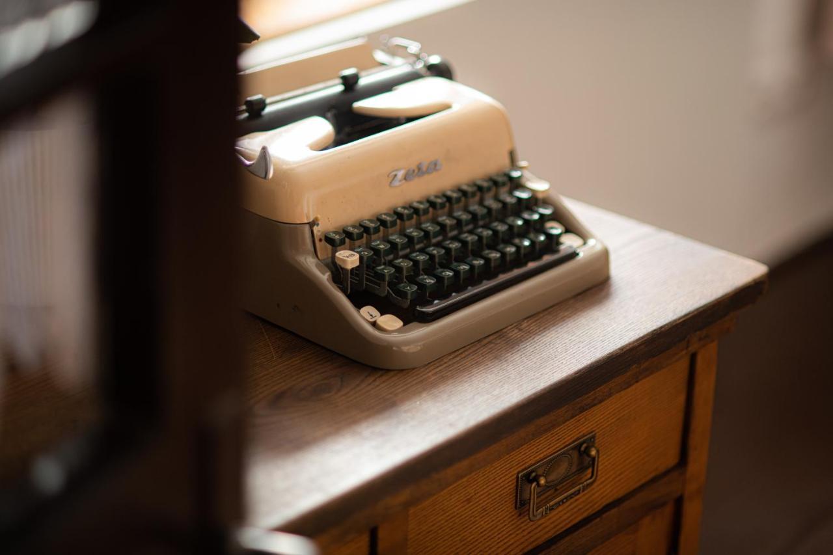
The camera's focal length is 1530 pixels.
How far away does the vintage typewriter near (396, 207) sit from the point where this was shot? Answer in a sentence.
=> The z-distance from the camera to the vintage typewriter near (396, 207) is 4.4 ft.
please estimate depth for the typewriter keyboard near (446, 251)
Answer in a sentence.
=> Along the camera's viewing axis, the typewriter keyboard near (446, 251) is 4.4 ft out.
So how far away from us is the ornate metal drawer plate near (557, 477) in this picture? Answer in a sentence.
=> In camera coordinates, the ornate metal drawer plate near (557, 477) has a depth of 4.3 ft.
What distance is point (133, 354) from the camera at? Answer in a sentence.
=> The estimated depth of point (133, 354) from the camera is 2.7 ft.
What's the camera's distance to point (610, 398)? Answer in a sentence.
=> From where the picture was taken, point (610, 398) is about 4.4 ft away.
What distance separates point (473, 455) from the camera? Answer in a sentence.
=> Point (473, 455) is at a depth of 3.9 ft.
Find the real distance, not the image one, between the vintage typewriter near (396, 207) and point (133, 354). Answer in a sentence.
=> The vintage typewriter near (396, 207) and point (133, 354) sit about 1.8 ft from each other.
So how far away from us is point (136, 103) in this picture? Answer in a sentence.
=> In camera coordinates, point (136, 103) has a depth of 2.6 ft.
